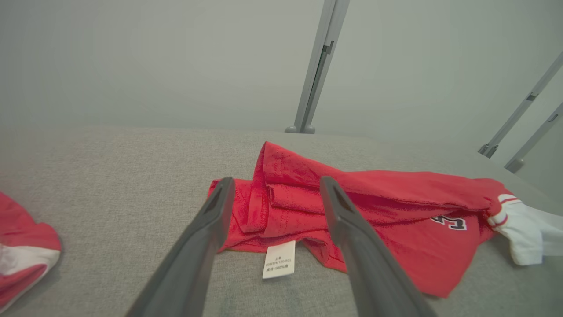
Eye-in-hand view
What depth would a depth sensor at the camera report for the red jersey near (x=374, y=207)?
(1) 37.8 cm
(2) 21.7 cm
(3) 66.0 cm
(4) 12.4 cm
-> 2
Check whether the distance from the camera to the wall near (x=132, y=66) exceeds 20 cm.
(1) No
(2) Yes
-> 2
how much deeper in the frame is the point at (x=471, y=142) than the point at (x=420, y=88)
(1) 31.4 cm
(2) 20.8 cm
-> 2
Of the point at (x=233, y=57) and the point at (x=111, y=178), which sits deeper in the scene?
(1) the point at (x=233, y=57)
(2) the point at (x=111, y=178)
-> 1
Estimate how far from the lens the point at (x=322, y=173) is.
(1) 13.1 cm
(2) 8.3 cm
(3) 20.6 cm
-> 3
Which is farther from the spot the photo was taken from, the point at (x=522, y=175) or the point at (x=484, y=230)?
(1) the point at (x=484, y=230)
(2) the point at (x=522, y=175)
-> 2
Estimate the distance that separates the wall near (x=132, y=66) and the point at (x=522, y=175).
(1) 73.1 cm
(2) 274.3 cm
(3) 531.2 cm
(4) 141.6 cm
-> 4
